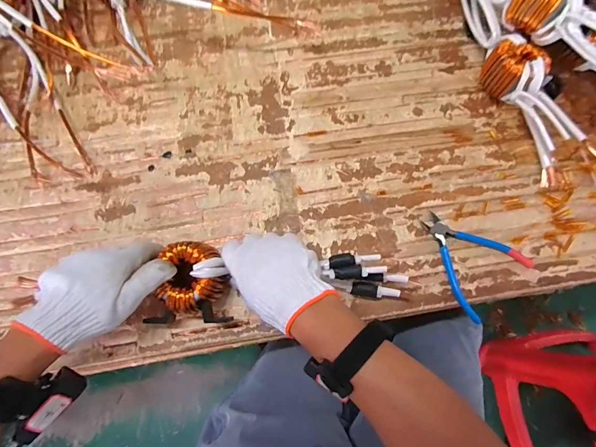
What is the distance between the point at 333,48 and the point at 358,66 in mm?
54

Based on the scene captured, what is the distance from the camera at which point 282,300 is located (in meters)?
0.348

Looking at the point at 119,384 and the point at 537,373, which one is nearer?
the point at 537,373

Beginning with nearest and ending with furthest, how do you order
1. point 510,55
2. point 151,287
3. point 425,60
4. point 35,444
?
point 151,287, point 510,55, point 425,60, point 35,444

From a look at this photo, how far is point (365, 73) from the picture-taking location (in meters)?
0.579

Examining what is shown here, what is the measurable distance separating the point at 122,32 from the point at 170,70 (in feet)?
0.365

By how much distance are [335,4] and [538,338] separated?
1.069 m

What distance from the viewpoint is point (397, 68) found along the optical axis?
22.87 inches

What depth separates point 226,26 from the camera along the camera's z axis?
617 millimetres

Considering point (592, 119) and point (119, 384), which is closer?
point (592, 119)

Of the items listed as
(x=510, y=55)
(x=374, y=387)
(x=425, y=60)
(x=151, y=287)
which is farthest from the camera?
(x=425, y=60)

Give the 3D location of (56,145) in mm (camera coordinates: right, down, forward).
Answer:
(-364, -118, 550)

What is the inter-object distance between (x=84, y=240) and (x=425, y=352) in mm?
516

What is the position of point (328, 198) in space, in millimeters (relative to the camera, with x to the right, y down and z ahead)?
(44, -37, 511)

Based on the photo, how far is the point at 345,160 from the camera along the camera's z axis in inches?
20.88

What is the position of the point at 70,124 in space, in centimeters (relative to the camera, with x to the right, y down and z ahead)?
(-34.4, -15.1, 55.2)

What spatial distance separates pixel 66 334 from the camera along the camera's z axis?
35.7cm

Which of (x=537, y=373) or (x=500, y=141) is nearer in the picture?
(x=500, y=141)

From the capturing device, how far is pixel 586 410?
2.454 ft

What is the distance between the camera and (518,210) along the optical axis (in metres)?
0.498

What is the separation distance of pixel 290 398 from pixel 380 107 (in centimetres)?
45.0

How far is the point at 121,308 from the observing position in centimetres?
38.2

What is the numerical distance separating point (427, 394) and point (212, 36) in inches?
24.15
